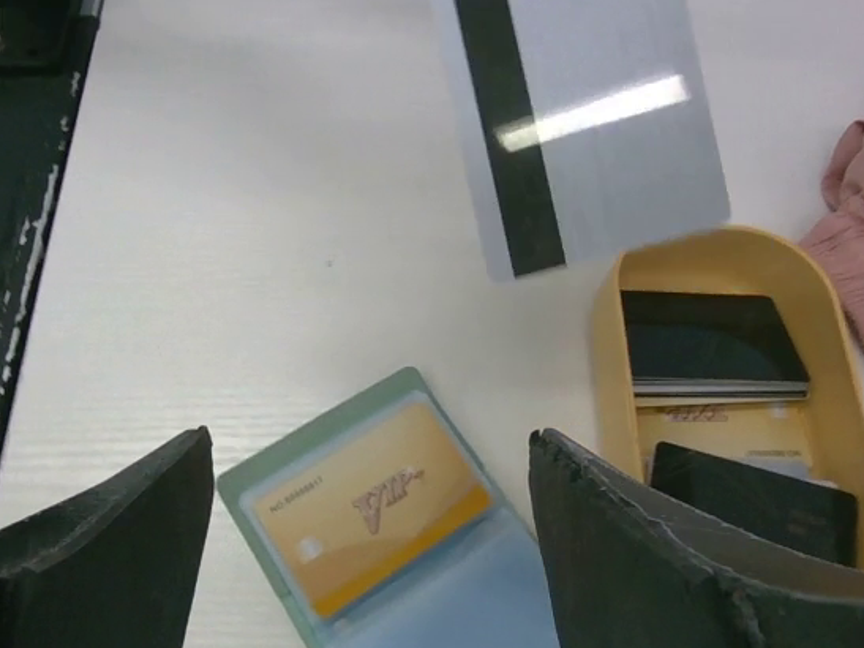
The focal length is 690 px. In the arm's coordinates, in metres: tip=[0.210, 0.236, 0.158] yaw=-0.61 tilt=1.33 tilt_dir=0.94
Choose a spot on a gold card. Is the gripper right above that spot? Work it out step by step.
Gold card: pixel (357, 516)
Where the gripper would land: (349, 554)
Offset right in the image ≈ 0.004 m
Offset up in the image ≈ 0.016 m
Image right, in the arm's axes = (cos(yaw), sin(yaw)) = (cos(-0.61), sin(-0.61)) = (0.820, -0.573)
Image up, in the arm's axes = (-sin(yaw), cos(yaw)) = (0.573, 0.820)
Move = offset right * image right + offset up * image up = 0.004 * (0.820, -0.573) + 0.016 * (0.573, 0.820) = (0.012, 0.011) m
Goal = tip + move = (0.210, 0.236) + (0.012, 0.011) = (0.222, 0.247) m
Length of the move = sqrt(0.012^2 + 0.011^2) = 0.016 m
Lined up (within 0.02 m)? 0.016 < 0.02, so yes
